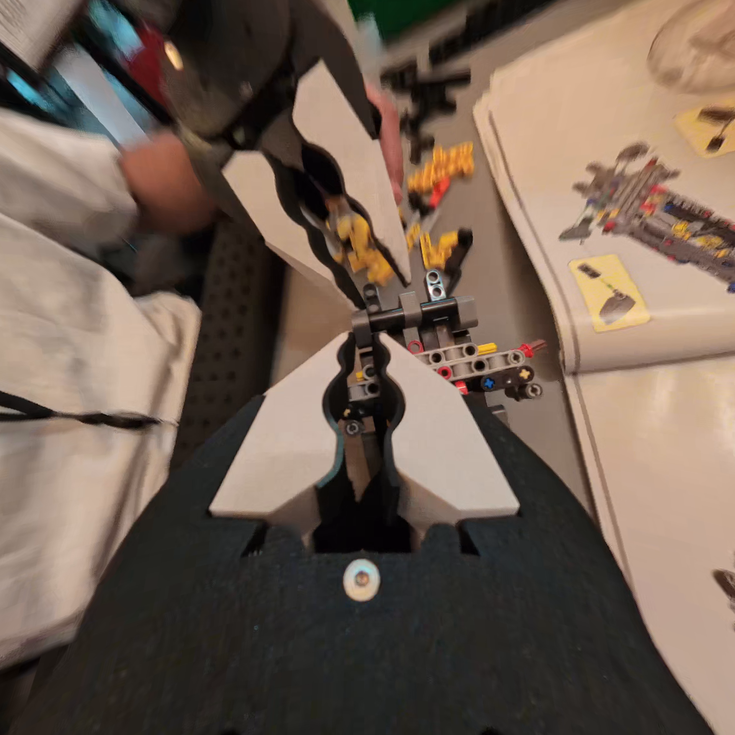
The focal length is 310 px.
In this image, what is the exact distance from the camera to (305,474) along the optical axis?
0.07 metres

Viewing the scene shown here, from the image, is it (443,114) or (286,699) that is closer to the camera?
(286,699)

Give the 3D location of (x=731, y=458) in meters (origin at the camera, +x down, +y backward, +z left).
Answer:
(0.042, -0.143, -0.169)

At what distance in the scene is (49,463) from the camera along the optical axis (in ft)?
0.82

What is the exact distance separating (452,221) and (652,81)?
14.8 cm

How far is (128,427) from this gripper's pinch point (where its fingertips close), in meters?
0.28

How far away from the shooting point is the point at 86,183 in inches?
11.81

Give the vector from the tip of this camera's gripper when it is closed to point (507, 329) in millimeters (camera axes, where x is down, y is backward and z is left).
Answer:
(-10, -54, -94)

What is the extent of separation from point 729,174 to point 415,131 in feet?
0.73

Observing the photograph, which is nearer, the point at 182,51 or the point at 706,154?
the point at 182,51

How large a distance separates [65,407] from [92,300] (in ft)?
0.38

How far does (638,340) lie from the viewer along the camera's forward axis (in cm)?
15.4

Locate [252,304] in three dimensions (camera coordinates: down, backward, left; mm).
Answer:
(-60, -292, 109)

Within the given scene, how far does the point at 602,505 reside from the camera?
0.523ft

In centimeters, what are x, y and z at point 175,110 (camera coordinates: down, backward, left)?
(-12.9, -15.4, 9.6)

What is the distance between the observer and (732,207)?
0.528ft

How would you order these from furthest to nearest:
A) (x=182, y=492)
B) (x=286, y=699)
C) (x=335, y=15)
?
(x=335, y=15) → (x=182, y=492) → (x=286, y=699)

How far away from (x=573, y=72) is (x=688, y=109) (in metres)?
0.09

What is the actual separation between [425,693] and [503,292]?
0.22m

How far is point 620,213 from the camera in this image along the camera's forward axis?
0.18 metres

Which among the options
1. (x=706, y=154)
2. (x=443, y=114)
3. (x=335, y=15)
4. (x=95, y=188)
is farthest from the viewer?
(x=335, y=15)

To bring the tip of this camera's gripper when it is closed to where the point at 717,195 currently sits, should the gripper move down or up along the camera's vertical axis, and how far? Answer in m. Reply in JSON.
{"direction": "up", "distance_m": 0.078}

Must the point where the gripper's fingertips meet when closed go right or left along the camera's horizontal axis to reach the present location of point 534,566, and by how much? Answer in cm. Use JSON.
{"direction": "right", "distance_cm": 3.0}

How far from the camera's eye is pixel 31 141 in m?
0.28

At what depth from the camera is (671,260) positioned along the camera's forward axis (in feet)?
0.52

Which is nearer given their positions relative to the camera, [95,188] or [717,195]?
[717,195]

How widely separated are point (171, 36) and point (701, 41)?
317 mm
